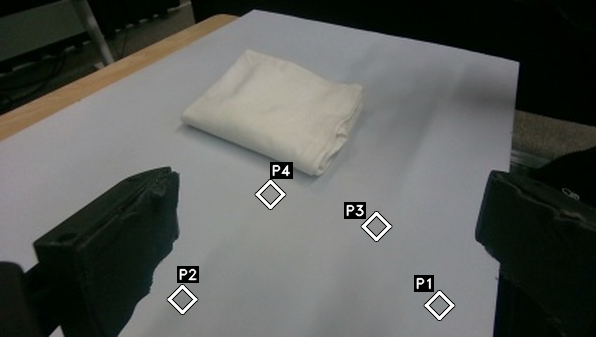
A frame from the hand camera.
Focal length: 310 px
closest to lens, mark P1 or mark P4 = mark P1
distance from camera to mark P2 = 21.6 centimeters
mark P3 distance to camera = 26.0 centimeters
